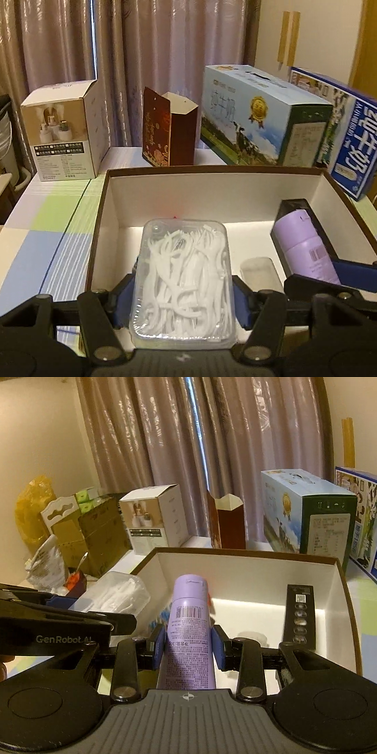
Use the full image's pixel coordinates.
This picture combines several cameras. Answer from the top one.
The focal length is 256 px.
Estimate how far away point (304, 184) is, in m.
0.382
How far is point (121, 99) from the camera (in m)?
1.247
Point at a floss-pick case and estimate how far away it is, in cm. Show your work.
Pixel: (182, 285)
Endpoints: (135, 284), (232, 284)
Span in the image = 232 − 135 = 97 px
Real span ≈ 5.2 cm
Depth = focal length × real span / span in the image = 256 × 5.2 / 97 = 13.7 cm
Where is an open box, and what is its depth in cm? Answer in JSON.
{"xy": [346, 221], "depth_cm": 31.8}
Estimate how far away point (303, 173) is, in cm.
36.8
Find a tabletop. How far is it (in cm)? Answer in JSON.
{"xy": [53, 226], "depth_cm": 41.2}
